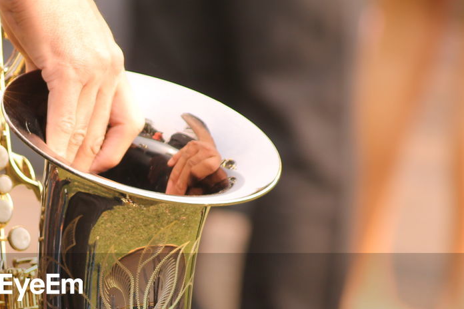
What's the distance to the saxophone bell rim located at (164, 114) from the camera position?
Close to 111.2cm.
